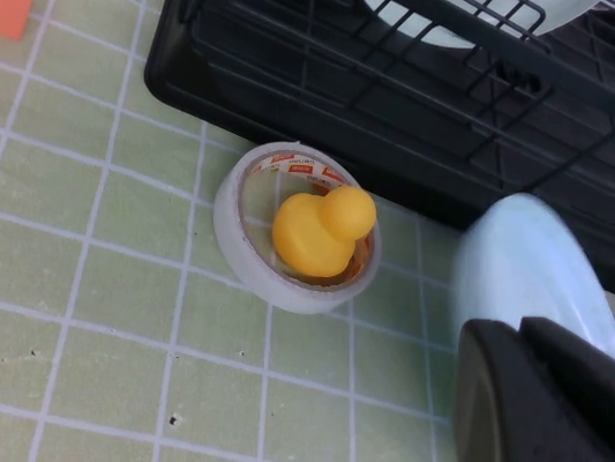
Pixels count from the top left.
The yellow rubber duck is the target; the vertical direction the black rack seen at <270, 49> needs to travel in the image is down.
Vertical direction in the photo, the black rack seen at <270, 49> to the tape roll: down.
